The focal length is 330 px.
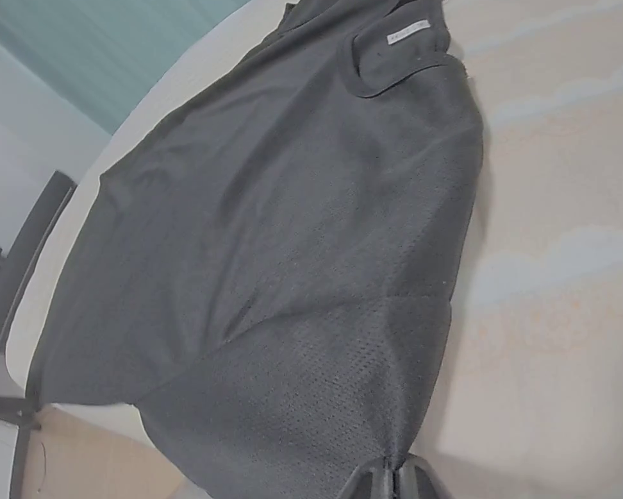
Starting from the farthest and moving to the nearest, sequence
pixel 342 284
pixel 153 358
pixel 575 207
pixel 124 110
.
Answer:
pixel 124 110, pixel 153 358, pixel 342 284, pixel 575 207

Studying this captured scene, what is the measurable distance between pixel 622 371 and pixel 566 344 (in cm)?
1.7

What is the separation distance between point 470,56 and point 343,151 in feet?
0.311

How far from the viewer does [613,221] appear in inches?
2.96

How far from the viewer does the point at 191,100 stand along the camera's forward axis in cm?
44.0

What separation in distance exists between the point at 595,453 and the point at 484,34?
222mm

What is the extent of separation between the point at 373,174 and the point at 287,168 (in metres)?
0.069

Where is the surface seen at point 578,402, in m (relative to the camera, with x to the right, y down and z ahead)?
(0.068, 0.039, 0.062)

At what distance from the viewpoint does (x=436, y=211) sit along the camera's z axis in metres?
0.106

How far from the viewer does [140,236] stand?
321 millimetres

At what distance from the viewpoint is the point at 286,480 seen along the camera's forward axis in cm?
9.9

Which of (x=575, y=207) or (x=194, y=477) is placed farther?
(x=194, y=477)

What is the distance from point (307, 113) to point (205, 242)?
109mm

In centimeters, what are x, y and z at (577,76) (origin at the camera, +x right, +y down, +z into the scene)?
(11.4, -8.3, 11.1)

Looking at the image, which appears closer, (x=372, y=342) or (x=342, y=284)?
(x=372, y=342)

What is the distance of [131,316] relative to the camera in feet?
0.827

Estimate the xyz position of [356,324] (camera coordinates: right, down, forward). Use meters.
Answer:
(0.014, 0.024, 0.102)

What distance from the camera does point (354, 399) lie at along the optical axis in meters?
0.092

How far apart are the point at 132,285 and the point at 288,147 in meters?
0.178

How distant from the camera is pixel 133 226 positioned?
0.350 m

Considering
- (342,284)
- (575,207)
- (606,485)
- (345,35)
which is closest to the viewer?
(606,485)

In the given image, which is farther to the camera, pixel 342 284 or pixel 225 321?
pixel 225 321

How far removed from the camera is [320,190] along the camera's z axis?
6.60 inches
